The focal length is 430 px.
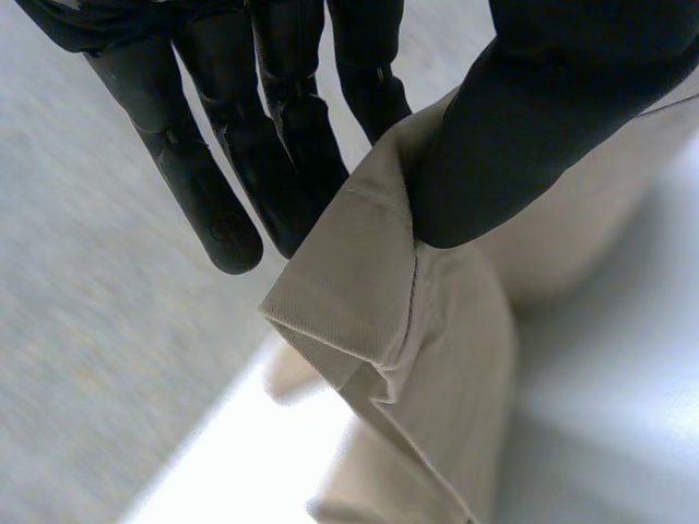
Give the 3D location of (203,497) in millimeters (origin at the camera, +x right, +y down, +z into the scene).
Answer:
(-164, 259, 475)

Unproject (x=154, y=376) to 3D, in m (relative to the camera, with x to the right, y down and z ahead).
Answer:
(-0.261, 0.147, 0.568)

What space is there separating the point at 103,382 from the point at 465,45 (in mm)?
813

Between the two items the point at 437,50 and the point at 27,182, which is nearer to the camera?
the point at 27,182

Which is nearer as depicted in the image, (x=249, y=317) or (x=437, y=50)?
(x=249, y=317)

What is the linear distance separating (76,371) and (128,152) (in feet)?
0.948

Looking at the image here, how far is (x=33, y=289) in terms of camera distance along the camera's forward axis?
516mm

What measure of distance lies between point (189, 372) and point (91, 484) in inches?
6.86

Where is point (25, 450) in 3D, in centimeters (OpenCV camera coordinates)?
(-38.9, 22.1, 50.9)

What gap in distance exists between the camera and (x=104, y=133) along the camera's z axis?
1.812 feet

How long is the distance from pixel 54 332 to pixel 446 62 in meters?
0.748

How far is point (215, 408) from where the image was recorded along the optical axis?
594 mm

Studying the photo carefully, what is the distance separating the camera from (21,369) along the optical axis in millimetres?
509

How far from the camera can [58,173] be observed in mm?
530

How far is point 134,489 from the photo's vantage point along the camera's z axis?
55.5cm

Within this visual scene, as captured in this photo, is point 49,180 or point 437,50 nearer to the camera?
point 49,180

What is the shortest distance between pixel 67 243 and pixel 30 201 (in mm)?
64

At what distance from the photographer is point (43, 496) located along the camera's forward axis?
51.5cm

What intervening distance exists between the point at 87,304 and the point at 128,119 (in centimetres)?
24.7

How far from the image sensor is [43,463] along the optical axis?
20.31 inches

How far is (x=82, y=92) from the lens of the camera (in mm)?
543
